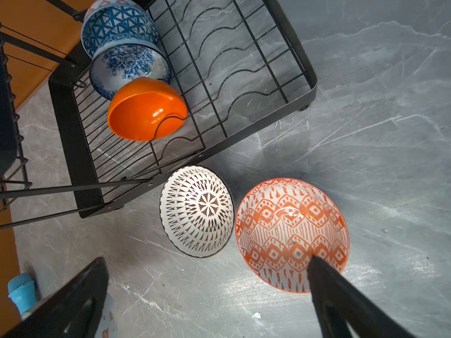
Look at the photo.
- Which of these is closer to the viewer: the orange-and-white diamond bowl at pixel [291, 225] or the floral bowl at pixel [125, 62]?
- The orange-and-white diamond bowl.
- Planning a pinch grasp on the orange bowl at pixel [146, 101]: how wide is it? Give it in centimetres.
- Approx. 10.8 cm.
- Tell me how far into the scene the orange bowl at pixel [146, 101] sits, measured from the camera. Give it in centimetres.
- Approx. 30.4 cm.
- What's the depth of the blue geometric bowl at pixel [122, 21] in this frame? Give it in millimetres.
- Approx. 284 mm.
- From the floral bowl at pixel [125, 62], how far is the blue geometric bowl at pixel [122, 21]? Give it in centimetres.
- Approx. 6.5 cm.
